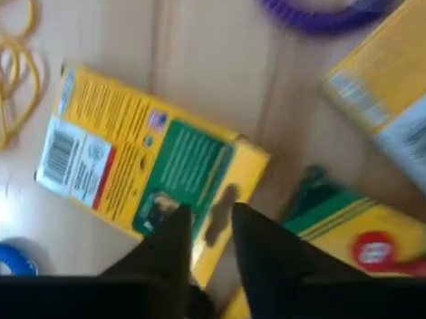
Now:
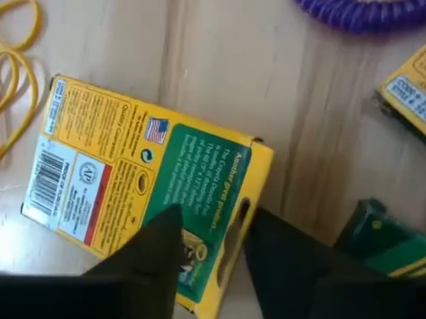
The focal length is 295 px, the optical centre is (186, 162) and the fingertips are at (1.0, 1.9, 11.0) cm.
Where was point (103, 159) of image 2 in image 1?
[110, 141]
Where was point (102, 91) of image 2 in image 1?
[110, 83]
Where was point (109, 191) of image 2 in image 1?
[114, 168]
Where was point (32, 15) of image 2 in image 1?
[27, 10]
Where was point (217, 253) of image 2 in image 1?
[204, 220]
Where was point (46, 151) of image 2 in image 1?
[58, 130]
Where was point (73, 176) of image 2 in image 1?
[83, 153]
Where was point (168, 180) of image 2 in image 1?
[164, 163]
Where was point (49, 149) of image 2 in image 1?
[60, 128]
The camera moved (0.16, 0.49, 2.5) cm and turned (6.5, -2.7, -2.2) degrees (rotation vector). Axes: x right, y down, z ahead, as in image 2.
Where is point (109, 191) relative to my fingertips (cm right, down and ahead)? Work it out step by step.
In image 1: (114, 168)
Lens distortion: small
Corrected for the turn = (114, 168) rotated by (-6.5, 2.7, 2.2) degrees = (127, 199)
Shift in x = 127 - 109 = 18 px
Pixels from centre = 127 - 186 = -59 px
Depth = (focal length * move right - pixels from centre * move ahead) / shift = (295 * 0.16 - (-59) * 2.5) / 18 = (47.2 - (-147.5)) / 18 = 194.7 / 18 = 10.8 cm
Right of the camera = (x - centre x) * depth / focal length = (109 - 186) * 10.8 / 295 = -2.8 cm
Down from the camera = (y - centre y) * depth / focal length = (191 - 162) * 10.8 / 295 = 1.1 cm
From the fingertips = (right, down, depth) - fingertips = (-2.8, 1.1, 10.8) - (1.0, 1.9, 11.0) = (-3.8, -0.8, -0.2) cm
If I closed now, would that point be between the fingertips? maybe
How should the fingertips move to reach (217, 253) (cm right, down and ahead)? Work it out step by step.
In image 1: (204, 220)
Lens distortion: small
Corrected for the turn = (204, 220) rotated by (-6.5, 2.7, 2.2) degrees = (216, 257)
Shift in y = 257 - 253 = 4 px, too small to triangulate
Estimated depth ≈ 9.3 cm
Right of the camera = (x - centre x) * depth / focal length = (217 - 186) * 9.3 / 295 = 1.0 cm
Down from the camera = (y - centre y) * depth / focal length = (253 - 162) * 9.3 / 295 = 2.9 cm
From the fingertips = (right, down, depth) - fingertips = (1.0, 2.9, 9.3) - (1.0, 1.9, 11.0) = (0.0, 1.0, -1.7) cm
If I closed now, would that point be between the fingertips? yes
